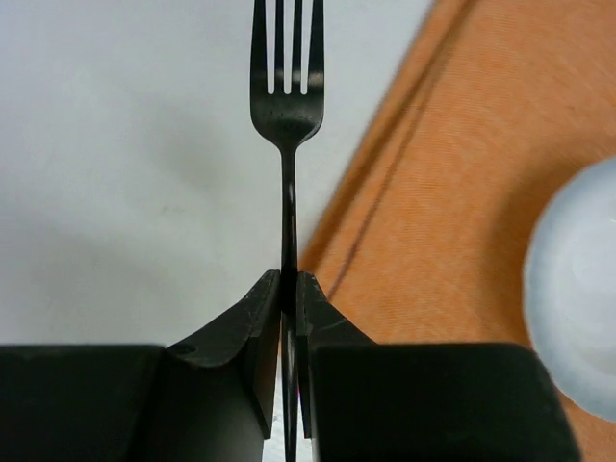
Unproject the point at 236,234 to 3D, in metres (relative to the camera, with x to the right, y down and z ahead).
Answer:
(-0.049, -0.001, 0.248)

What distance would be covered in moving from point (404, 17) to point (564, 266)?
21.0 centimetres

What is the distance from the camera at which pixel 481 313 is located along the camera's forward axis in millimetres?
265

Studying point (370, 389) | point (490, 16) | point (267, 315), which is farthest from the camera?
point (490, 16)

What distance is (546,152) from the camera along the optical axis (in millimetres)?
271

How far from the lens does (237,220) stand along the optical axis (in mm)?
247

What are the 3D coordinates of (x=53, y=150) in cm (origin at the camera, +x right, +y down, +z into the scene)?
(-15.8, -5.3, 22.9)

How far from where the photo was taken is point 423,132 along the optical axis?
0.800 feet

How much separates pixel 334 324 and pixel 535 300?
0.665 feet

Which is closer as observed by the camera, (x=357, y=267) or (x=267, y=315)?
(x=267, y=315)

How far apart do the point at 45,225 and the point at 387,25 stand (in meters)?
0.260

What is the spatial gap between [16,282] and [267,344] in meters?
0.214

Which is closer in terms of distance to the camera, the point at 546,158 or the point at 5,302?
the point at 5,302

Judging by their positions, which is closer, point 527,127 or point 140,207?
point 140,207

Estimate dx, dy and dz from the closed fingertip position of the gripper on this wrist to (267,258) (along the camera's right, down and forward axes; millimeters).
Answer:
(-23, -2, 101)

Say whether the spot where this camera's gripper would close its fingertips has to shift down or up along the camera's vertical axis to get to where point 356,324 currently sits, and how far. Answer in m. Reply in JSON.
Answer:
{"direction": "down", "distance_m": 0.041}

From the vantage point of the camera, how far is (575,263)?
27.0cm

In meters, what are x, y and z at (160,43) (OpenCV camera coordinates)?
(-0.096, -0.123, 0.238)

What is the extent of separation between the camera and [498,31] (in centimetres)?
25.5

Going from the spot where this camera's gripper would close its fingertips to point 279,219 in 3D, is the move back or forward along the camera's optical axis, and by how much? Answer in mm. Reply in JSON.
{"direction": "forward", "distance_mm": 102}

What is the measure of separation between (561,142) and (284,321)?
25.4cm

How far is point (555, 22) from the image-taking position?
0.862 ft

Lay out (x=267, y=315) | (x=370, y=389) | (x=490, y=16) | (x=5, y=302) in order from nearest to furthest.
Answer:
(x=370, y=389), (x=267, y=315), (x=5, y=302), (x=490, y=16)

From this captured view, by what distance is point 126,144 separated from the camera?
9.29 inches

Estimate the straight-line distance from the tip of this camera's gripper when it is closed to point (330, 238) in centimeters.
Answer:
9.1

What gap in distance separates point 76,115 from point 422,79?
0.738ft

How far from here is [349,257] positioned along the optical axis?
0.233 metres
